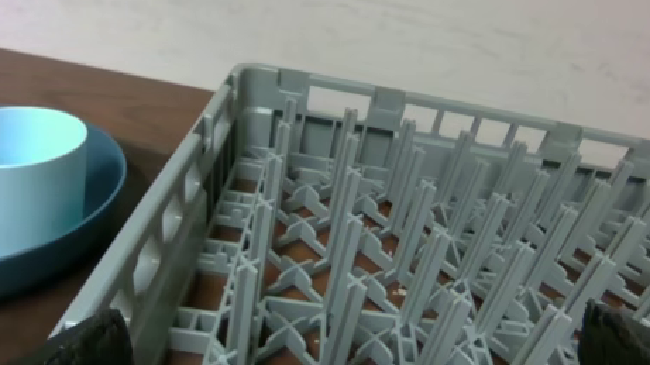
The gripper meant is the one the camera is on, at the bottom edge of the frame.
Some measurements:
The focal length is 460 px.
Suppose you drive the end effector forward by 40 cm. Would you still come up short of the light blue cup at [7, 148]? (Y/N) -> N
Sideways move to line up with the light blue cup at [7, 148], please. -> left 21.8 cm
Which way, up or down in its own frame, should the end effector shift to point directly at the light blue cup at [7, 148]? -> down
